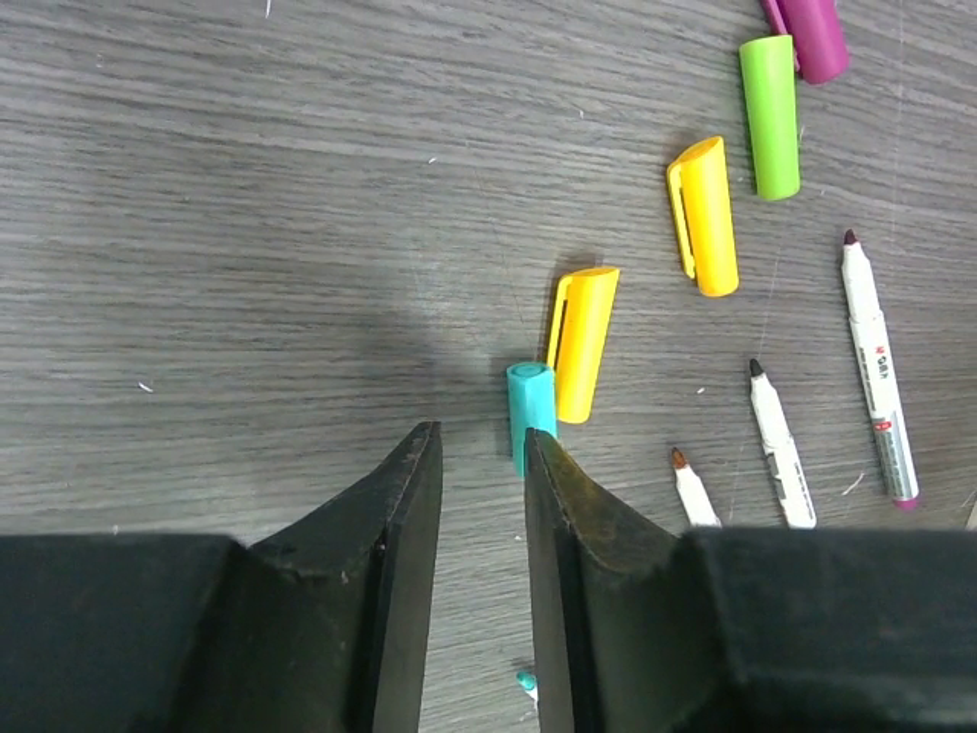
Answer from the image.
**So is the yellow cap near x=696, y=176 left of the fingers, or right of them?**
Right

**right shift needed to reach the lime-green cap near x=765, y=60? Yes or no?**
Yes

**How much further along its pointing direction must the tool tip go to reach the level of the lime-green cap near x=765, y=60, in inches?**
2.8 inches

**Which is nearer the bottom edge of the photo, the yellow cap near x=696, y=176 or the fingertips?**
The fingertips

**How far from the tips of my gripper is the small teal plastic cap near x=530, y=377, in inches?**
0.8 inches

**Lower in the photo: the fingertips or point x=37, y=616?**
Point x=37, y=616

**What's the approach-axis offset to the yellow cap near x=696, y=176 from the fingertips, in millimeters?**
53 millimeters

